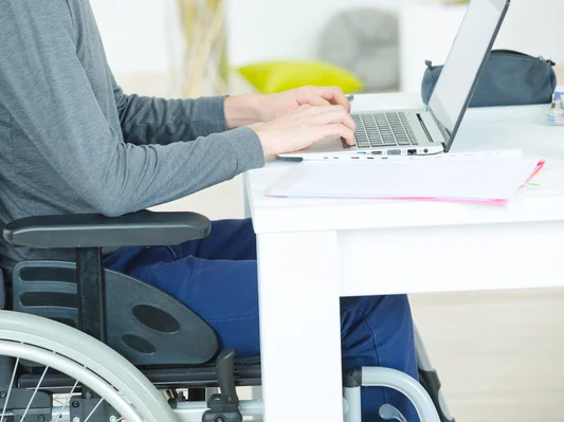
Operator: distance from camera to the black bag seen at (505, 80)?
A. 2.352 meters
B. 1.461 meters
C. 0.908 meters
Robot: A
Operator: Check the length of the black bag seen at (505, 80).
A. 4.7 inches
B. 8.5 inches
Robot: B
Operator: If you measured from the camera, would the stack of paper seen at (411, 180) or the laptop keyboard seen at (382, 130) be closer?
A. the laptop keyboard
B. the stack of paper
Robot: B
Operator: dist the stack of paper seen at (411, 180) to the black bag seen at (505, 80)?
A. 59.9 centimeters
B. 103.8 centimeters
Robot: A
